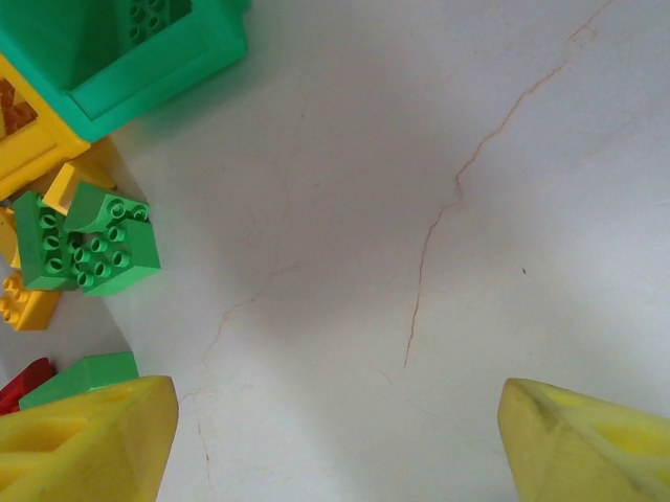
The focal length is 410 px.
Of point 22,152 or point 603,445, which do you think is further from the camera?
point 22,152

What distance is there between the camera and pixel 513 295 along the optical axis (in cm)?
16.8

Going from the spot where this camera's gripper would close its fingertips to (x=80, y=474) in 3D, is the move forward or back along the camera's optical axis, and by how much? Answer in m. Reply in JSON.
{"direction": "back", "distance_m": 0.033}

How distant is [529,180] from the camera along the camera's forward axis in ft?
0.563

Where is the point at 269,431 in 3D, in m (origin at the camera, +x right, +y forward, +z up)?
(-0.032, 0.206, -0.091)

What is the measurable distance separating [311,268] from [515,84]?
12.6 cm

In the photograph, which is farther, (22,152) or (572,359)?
(22,152)

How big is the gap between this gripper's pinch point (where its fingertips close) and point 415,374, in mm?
95

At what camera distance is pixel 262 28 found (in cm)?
24.5

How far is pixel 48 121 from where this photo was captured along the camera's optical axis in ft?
0.805

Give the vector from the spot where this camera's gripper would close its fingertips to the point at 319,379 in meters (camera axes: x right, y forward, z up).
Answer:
(-0.008, 0.105, -0.028)

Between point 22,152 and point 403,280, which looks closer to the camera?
point 403,280

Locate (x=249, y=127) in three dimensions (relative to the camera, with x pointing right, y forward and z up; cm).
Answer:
(-4.8, 23.9, 7.2)

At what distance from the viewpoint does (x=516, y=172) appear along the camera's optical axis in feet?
0.571

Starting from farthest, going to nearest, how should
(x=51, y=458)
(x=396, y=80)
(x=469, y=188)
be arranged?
1. (x=396, y=80)
2. (x=469, y=188)
3. (x=51, y=458)

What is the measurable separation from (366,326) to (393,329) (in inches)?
0.50

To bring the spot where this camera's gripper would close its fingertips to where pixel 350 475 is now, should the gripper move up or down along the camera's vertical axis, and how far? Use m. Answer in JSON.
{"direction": "down", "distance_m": 0.069}

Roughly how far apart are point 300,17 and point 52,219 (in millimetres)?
206

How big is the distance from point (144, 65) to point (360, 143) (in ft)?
0.416

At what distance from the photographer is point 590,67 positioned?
0.550 ft

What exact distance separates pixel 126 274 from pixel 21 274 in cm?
10.5

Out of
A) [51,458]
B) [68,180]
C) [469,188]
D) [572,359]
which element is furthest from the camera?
[68,180]

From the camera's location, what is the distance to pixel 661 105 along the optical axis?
0.511 ft

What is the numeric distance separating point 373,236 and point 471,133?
65mm

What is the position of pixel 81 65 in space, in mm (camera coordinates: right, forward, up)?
(-158, 255, 117)

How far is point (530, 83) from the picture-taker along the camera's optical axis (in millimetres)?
177

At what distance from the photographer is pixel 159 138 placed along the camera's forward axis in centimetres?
27.0
